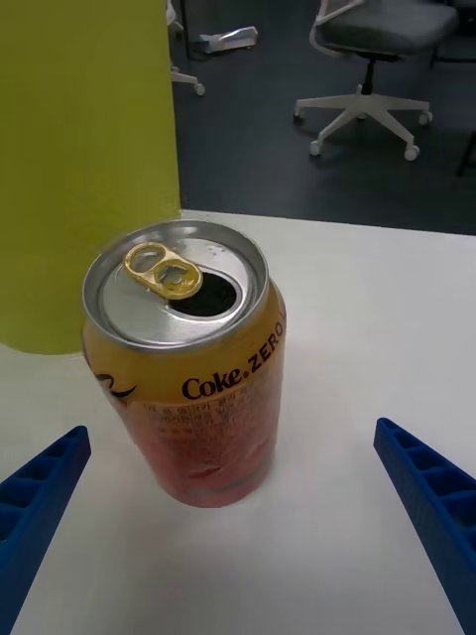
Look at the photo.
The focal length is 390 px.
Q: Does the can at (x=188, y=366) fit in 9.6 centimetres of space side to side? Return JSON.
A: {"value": true}
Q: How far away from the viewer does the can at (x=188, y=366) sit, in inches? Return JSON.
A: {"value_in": 4.0}
